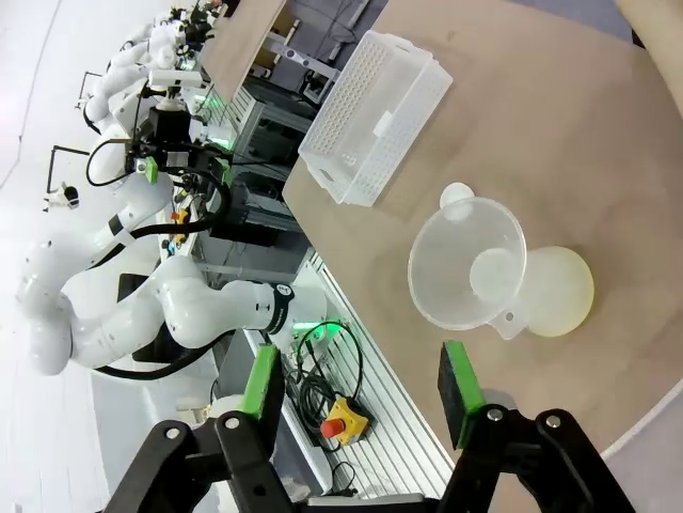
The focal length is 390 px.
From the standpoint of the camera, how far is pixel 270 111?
5.556 feet

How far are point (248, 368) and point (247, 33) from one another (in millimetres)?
1417

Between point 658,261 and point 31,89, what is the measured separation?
474.0 cm

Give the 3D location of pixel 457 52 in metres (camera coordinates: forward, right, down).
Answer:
(0.566, 0.189, -0.353)

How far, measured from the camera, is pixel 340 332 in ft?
2.968

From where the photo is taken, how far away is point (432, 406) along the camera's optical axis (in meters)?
0.524

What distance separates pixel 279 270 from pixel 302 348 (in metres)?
1.553

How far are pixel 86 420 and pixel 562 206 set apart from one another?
254.2 cm

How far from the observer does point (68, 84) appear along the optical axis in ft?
9.877

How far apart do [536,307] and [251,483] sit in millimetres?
310

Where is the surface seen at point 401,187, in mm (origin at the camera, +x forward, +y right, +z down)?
(631, 95, -126)

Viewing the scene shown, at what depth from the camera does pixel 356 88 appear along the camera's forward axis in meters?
0.722

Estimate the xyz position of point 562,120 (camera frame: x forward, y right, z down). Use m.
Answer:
(0.423, 0.283, -0.185)

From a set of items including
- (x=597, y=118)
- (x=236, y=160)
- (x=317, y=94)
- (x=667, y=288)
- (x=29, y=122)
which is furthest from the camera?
(x=29, y=122)

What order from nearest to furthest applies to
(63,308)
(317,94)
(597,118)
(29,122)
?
(597,118) → (63,308) → (317,94) → (29,122)

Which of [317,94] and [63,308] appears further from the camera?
[317,94]

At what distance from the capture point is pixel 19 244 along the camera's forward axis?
2.507 m

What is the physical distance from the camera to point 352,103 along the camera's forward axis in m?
0.742

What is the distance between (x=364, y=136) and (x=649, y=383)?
63.1 centimetres

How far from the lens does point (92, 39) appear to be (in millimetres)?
2854

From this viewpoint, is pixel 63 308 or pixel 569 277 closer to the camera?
pixel 569 277

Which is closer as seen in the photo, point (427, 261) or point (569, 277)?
point (427, 261)

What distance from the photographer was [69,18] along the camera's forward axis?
2.558 metres
